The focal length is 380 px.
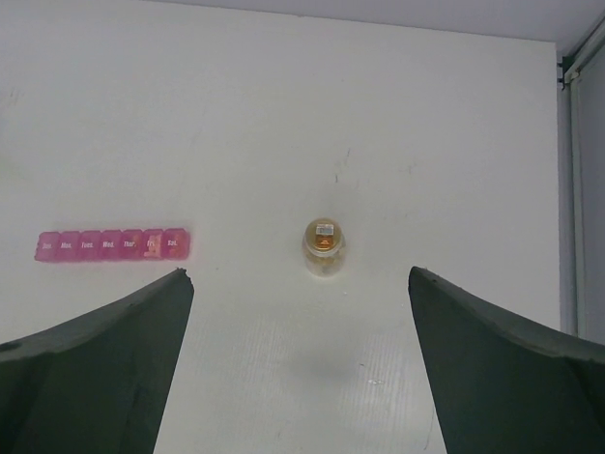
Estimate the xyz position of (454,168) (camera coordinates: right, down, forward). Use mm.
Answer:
(207, -80, 512)

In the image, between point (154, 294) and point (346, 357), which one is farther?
point (346, 357)

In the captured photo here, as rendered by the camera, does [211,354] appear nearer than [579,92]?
Yes

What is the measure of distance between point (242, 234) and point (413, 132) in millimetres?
279

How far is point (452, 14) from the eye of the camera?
1.906 feet

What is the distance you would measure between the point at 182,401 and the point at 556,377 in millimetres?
448

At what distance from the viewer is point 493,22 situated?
577 millimetres

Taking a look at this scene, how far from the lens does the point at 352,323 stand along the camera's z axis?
17.70 inches

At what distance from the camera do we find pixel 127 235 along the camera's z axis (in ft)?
1.595

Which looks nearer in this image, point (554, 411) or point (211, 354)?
point (554, 411)

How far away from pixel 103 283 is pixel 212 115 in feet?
0.925

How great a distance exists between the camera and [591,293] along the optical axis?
457 mm

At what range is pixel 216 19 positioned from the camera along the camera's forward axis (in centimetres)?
63.7

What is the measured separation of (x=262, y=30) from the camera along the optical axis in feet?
2.038

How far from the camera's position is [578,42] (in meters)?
0.567

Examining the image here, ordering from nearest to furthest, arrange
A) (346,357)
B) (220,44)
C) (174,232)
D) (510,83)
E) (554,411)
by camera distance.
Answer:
(554,411) → (346,357) → (174,232) → (510,83) → (220,44)

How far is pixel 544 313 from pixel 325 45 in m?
0.491

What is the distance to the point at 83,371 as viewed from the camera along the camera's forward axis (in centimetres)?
7.6

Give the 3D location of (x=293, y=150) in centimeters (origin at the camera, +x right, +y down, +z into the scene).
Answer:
(-1.3, -10.9, 53.7)

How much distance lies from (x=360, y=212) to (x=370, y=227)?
25 mm

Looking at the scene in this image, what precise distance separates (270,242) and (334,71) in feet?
0.949

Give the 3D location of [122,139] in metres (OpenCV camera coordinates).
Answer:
(-0.270, -0.131, 0.562)

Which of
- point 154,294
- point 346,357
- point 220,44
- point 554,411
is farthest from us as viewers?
point 220,44
